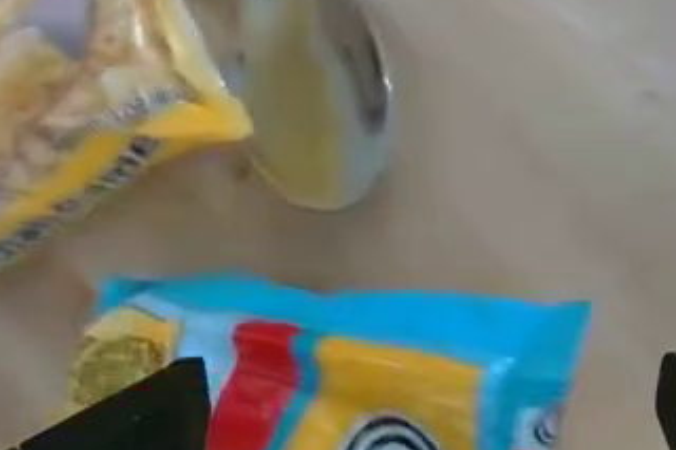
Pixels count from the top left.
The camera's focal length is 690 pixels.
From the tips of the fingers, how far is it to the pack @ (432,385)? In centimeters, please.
1.3 centimeters
